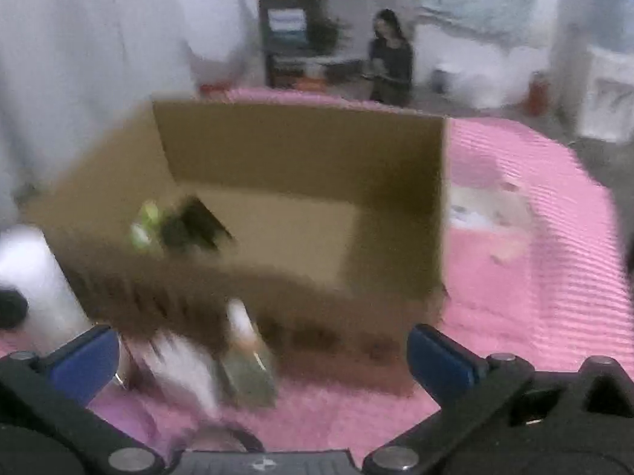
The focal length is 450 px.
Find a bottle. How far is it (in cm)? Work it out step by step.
Location: (249, 364)
Endpoints: (223, 355), (270, 351)
Apparent span = √((270 - 223)² + (355 - 351)²) = 47 px
Actual span ≈ 2.9 cm
Depth = focal length · actual span / apparent span = 450 · 2.9 / 47 = 27.8 cm
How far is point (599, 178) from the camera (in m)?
1.199
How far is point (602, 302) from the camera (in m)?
0.315
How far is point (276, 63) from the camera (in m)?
1.238
